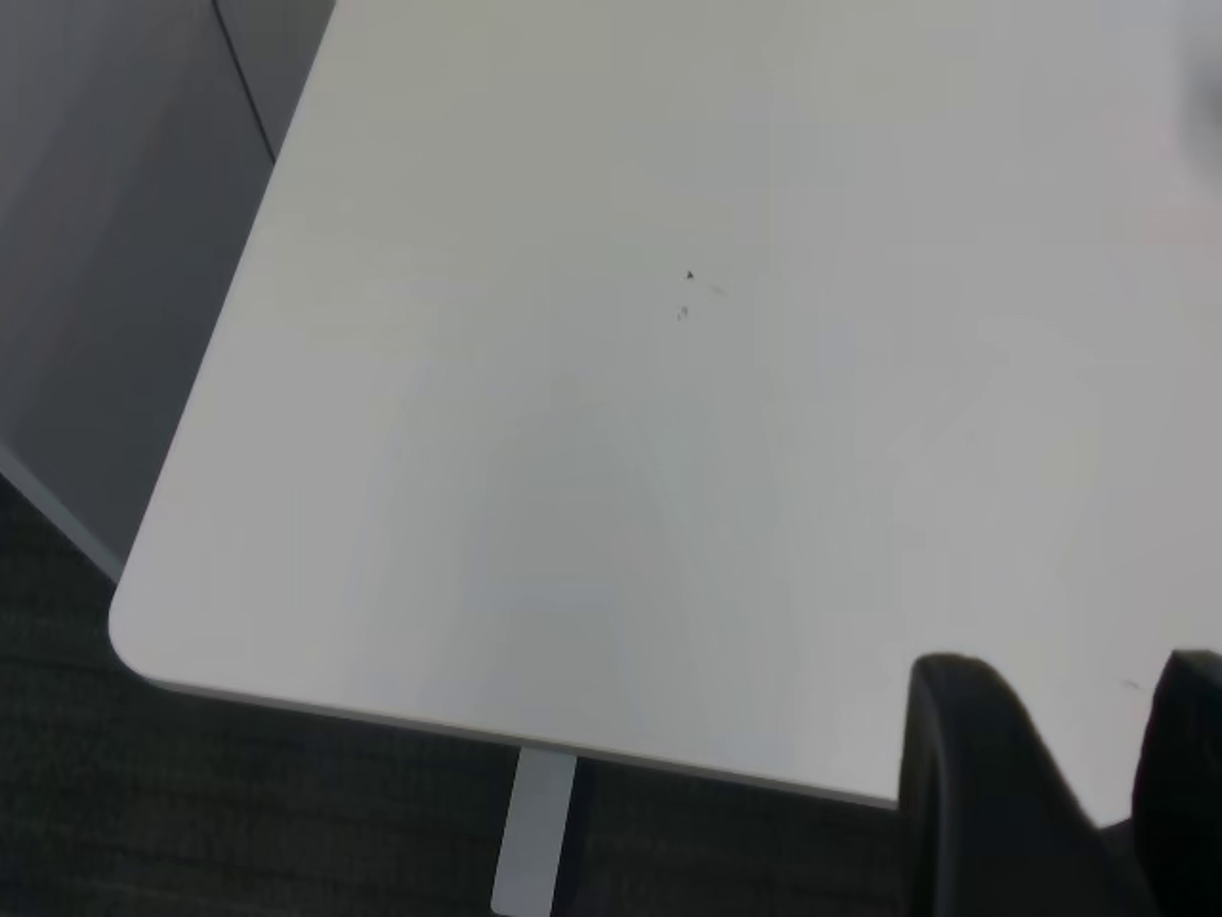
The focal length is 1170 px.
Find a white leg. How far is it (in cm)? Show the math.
Location: (531, 841)
Endpoints: (505, 830), (561, 840)
Size in pixels = sqrt((561 - 505)**2 + (840 - 830)**2) = 57 px
Real size ~ 5.5 cm
Depth = focal length * real size / size in pixels = 1170 * 5.5 / 57 = 112.9 cm
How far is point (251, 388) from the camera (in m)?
0.56
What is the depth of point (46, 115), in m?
0.83
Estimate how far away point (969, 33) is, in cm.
64.2
